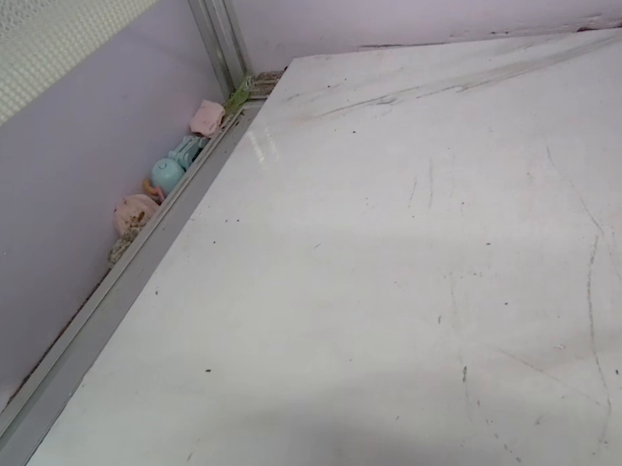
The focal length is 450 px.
closer to camera (the spot at pixel (442, 406) vs the spot at pixel (274, 384)): spot at pixel (442, 406)
Distance (the spot at pixel (219, 171), the spot at pixel (171, 245)) (millimetres): 82
lens-to-spot at pixel (575, 74) distance (millimetres): 338
